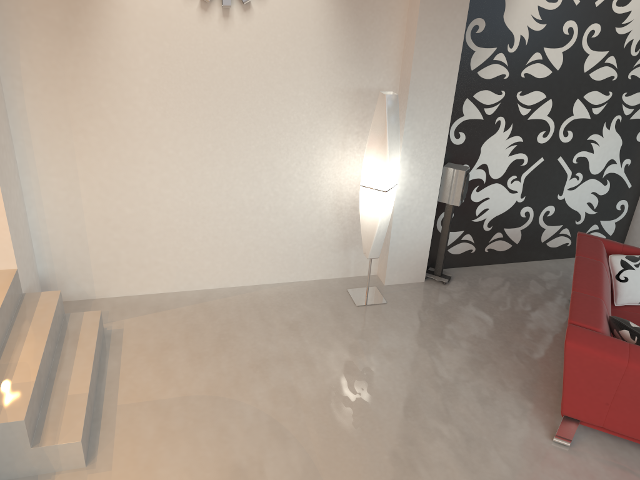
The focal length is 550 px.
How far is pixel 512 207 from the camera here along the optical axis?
5.33m

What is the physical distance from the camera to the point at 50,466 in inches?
120

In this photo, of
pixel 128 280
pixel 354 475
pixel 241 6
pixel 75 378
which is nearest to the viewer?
pixel 354 475

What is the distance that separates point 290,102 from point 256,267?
1472 mm

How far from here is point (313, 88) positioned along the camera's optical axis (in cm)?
432

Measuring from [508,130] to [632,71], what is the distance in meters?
1.27

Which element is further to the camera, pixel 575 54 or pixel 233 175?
pixel 575 54

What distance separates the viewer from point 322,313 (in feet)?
15.2

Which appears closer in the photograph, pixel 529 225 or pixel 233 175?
pixel 233 175

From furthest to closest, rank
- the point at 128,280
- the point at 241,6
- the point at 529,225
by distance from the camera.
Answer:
the point at 529,225 → the point at 128,280 → the point at 241,6

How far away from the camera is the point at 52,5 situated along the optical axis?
11.9 ft

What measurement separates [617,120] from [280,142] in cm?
321

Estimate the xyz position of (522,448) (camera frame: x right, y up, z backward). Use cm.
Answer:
(125, -129, -342)

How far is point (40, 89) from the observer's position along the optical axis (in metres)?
3.84

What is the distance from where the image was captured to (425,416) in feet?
11.9

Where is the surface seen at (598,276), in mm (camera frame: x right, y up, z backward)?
(1976, -260, -3934)

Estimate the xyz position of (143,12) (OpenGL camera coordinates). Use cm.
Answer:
(-121, 156, -378)

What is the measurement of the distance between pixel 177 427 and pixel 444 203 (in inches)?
120

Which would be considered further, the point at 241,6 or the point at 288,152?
the point at 288,152

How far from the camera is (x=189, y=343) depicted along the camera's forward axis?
13.7ft

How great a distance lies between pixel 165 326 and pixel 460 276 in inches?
109

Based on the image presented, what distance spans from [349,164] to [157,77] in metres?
1.67

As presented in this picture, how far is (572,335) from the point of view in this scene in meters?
3.29
